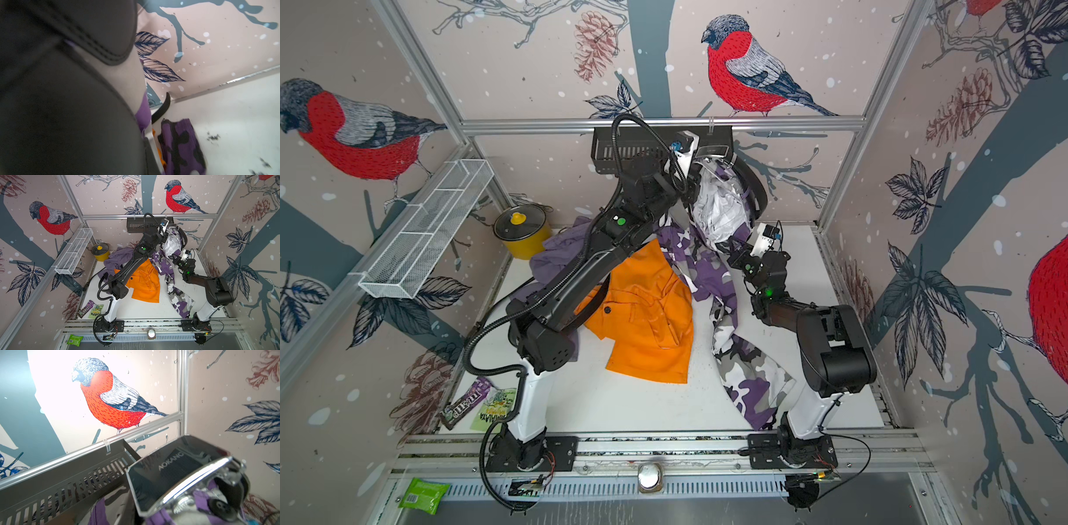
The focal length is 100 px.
Guess how far the surface at [243, 360] is from the lens.
(A) 0.486 m (B) 0.219 m (C) 0.147 m (D) 0.326 m
D

What depth does the camera see the surface at [92, 481] at?
(A) 0.292 m (B) 0.167 m (C) 0.509 m
A

What's the as-the-crow-flies distance from the surface at [218, 433] to the surface at [25, 410]?
(A) 2.004 m (B) 0.409 m (C) 1.180 m (D) 0.694 m
D

What's the as-the-crow-flies distance from the surface at [129, 498] to the surface at [92, 481]?
(A) 0.264 m (B) 0.447 m
A

depth from camera for the surface at [143, 498]
(A) 0.067 m (B) 0.019 m (C) 0.035 m (D) 0.126 m
A

Which of the surface at [218, 433] and the surface at [33, 369] is at the greater distance from the camera?
(A) the surface at [218, 433] (B) the surface at [33, 369]
A

